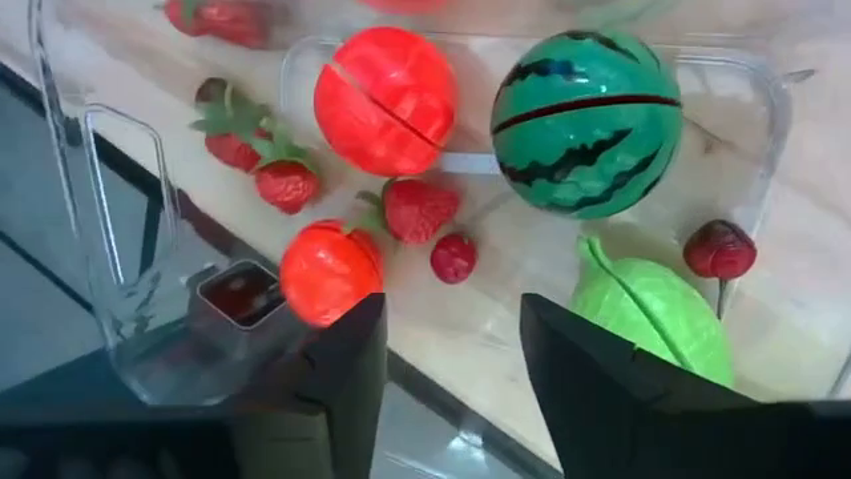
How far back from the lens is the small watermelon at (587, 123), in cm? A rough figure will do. It's roughly 12 cm from the lens.
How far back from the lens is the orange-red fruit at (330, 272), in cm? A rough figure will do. It's roughly 21 cm from the lens.
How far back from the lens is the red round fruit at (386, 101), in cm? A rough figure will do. It's roughly 15 cm from the lens.
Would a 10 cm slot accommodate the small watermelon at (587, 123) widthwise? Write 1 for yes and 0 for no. 1
